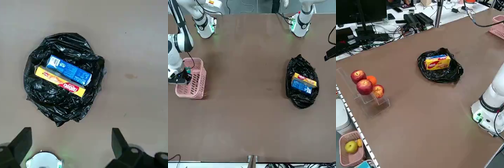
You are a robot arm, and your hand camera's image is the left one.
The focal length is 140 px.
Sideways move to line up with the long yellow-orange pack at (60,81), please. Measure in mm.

71 mm to the left

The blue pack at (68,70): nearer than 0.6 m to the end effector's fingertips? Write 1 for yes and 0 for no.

1

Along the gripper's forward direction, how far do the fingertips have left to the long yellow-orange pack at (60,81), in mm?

356 mm

